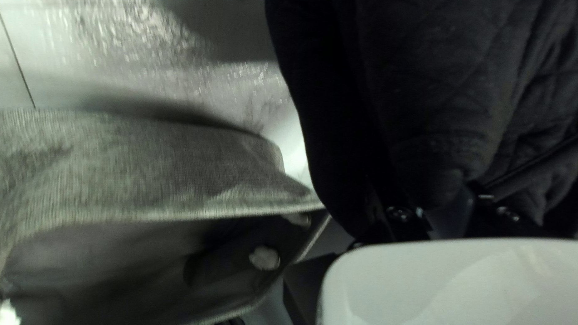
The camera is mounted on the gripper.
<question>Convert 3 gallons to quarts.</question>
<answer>12 quarts</answer>
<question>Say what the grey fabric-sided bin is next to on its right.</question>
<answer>The grey bin is next to a black quilted cloth.</answer>
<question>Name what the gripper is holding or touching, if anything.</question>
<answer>black quilted fabric</answer>
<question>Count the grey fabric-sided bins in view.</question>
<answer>There is one grey fabric-sided bin.</answer>
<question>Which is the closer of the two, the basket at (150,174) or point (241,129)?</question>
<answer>basket at (150,174)</answer>
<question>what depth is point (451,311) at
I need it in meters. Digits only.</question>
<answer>0.065</answer>
